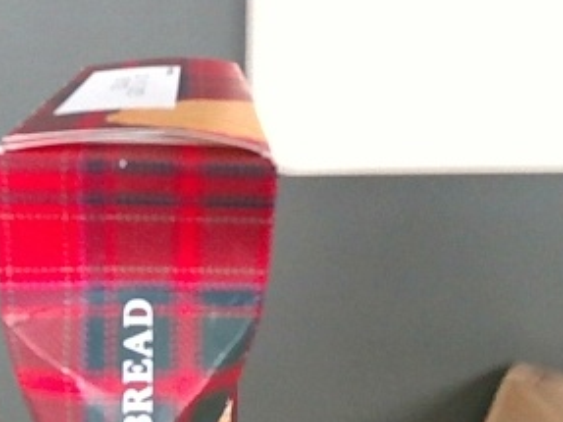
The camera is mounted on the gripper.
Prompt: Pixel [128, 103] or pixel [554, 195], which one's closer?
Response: pixel [128, 103]

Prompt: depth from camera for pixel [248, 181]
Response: 11.2 centimeters

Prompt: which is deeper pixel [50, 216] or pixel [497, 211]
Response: pixel [497, 211]

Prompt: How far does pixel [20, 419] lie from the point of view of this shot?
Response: 55.7 centimeters

